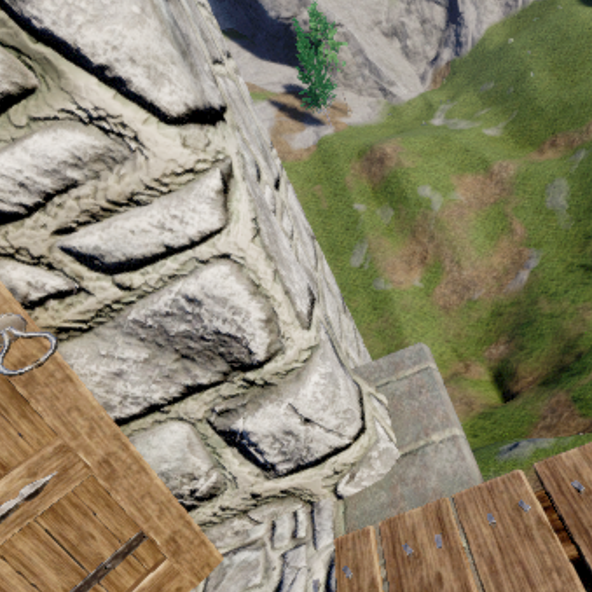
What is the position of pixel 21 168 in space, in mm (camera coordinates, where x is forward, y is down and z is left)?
(1595, -303, 662)

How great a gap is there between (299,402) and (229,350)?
29cm

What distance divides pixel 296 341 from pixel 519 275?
47426 millimetres

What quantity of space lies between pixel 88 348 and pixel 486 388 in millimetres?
41215

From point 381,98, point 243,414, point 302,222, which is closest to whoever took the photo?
point 243,414

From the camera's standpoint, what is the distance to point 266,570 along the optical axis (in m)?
1.85

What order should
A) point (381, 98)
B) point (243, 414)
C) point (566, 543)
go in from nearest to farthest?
1. point (566, 543)
2. point (243, 414)
3. point (381, 98)

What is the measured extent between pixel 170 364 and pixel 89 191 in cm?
53

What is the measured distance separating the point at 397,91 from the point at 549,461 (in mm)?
76350

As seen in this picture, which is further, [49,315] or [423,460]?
[423,460]

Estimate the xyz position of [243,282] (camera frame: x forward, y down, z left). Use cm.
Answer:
(171, -3, 14)

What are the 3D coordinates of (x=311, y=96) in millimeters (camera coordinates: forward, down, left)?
(66349, -21867, -2408)

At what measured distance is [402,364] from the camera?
266cm

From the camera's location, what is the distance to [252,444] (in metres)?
1.91

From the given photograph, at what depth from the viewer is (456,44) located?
73.3m

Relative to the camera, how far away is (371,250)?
174 ft

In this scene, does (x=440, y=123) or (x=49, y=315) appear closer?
(x=49, y=315)

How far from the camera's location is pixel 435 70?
2949 inches

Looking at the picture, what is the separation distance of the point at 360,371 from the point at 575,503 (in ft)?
4.58

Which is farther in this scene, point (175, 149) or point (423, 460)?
point (423, 460)

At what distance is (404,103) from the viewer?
71.2 m

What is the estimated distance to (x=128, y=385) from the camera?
183 centimetres

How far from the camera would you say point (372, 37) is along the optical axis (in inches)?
2943
